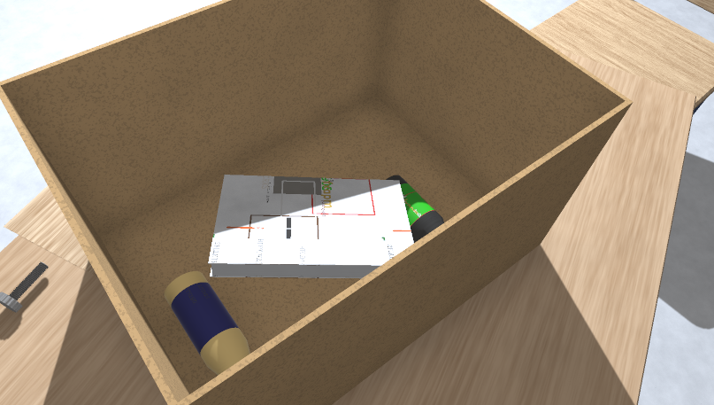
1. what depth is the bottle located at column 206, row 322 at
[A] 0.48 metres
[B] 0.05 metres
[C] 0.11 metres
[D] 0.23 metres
A
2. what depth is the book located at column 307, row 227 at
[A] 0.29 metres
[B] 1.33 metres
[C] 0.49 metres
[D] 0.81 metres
C
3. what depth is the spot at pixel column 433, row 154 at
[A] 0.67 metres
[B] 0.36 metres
A
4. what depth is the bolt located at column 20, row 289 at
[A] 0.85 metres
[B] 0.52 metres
B
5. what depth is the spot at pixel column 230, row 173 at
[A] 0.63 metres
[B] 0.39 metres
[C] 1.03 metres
A
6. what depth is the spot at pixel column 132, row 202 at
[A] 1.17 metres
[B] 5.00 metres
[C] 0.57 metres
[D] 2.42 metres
C
